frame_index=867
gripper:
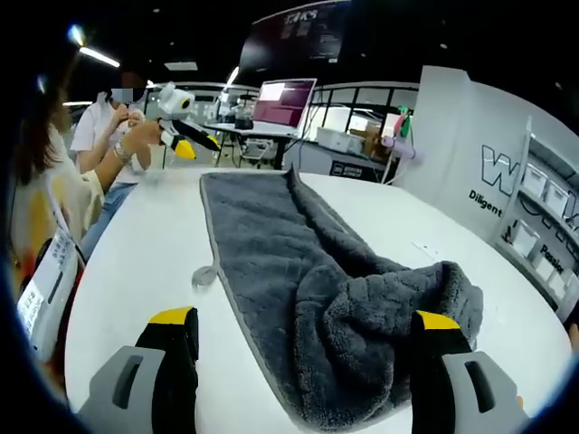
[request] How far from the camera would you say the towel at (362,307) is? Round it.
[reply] 0.13 m.
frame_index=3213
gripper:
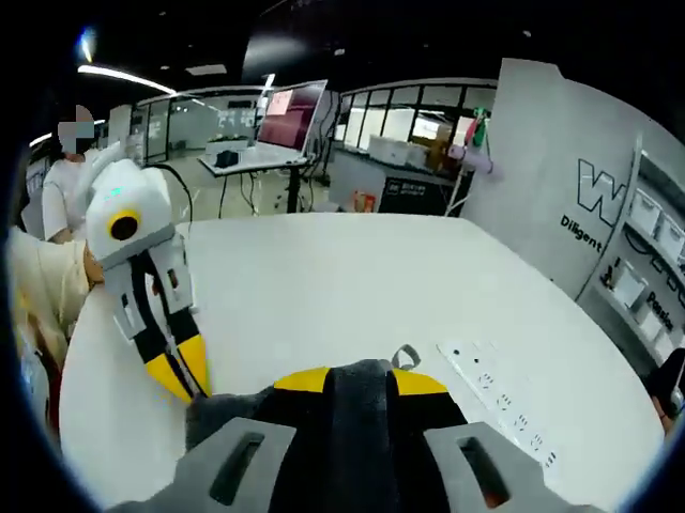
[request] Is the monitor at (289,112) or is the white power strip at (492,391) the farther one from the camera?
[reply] The monitor.
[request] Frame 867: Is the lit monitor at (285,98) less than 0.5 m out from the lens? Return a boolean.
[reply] False
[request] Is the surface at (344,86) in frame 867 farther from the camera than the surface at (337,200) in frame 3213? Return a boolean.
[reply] True
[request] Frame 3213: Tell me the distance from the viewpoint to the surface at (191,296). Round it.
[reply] 0.14 m.
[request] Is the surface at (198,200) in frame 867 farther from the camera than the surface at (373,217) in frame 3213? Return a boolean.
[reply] False
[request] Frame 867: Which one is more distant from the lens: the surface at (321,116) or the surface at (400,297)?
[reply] The surface at (321,116).
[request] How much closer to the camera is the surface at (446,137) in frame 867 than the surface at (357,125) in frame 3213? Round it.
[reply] 3.39 m.
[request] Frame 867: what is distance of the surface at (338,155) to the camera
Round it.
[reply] 2.09 m.
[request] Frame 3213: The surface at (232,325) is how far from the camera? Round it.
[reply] 0.25 m.
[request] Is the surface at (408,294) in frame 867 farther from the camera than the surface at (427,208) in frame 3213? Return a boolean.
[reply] False
